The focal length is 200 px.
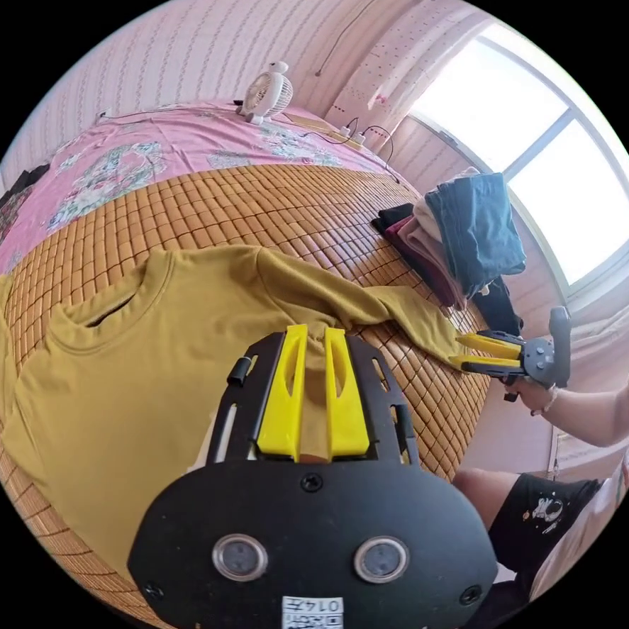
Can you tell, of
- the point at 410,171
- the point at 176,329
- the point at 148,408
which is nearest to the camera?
the point at 148,408

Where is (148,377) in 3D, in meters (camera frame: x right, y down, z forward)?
(-0.182, 0.066, 0.167)

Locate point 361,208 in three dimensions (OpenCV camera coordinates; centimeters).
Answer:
(12.8, -29.5, 50.5)

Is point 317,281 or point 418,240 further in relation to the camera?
point 418,240

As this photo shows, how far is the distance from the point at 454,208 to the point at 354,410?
0.438 meters

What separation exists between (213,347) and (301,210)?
12.90 inches

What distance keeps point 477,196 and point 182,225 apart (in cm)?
55.3

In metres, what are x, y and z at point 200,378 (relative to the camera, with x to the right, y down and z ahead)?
(-0.126, 0.068, 0.192)

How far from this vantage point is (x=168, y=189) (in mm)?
297

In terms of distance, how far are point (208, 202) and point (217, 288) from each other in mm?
205

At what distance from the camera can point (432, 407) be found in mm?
299

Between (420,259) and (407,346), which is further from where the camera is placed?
(420,259)

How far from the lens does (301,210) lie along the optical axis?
39.7cm

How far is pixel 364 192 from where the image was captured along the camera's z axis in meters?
0.570

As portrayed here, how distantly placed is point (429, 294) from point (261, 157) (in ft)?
1.930

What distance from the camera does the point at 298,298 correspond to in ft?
0.888

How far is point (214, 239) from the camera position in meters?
0.285

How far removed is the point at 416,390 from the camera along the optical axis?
11.94 inches

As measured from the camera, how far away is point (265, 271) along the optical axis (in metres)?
0.255

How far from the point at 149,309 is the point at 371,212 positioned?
0.562 metres

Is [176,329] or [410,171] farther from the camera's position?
[410,171]

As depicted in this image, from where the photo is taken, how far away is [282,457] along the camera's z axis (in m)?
0.057

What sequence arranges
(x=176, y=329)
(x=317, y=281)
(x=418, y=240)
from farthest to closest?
(x=418, y=240)
(x=317, y=281)
(x=176, y=329)
